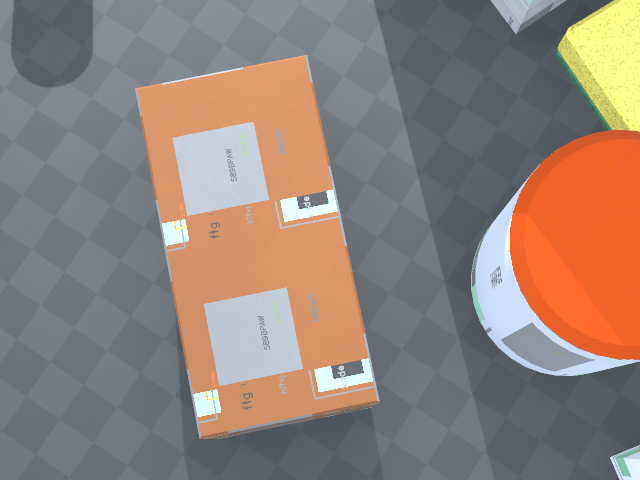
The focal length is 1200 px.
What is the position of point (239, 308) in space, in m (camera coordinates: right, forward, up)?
(-0.027, 0.403, -0.023)

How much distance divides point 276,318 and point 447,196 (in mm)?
119

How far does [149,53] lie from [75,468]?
17.3cm

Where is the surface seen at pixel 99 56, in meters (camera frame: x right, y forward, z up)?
(-0.092, 0.501, 0.077)

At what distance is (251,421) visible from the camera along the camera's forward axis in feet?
1.304

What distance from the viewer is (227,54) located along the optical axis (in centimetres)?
50.1

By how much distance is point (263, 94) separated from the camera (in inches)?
16.36

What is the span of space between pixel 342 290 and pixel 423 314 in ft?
0.284

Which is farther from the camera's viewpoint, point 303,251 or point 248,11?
point 248,11

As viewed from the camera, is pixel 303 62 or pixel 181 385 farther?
pixel 181 385

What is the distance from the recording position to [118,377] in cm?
47.9

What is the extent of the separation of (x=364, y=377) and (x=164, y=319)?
0.115 m

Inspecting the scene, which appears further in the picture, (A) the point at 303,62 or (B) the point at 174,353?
(B) the point at 174,353

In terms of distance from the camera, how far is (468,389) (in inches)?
18.81

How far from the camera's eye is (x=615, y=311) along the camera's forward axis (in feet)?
1.221

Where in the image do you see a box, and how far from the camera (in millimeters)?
(255,249), 407 millimeters

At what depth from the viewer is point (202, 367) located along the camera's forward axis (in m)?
0.400

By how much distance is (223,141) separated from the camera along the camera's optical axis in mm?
413
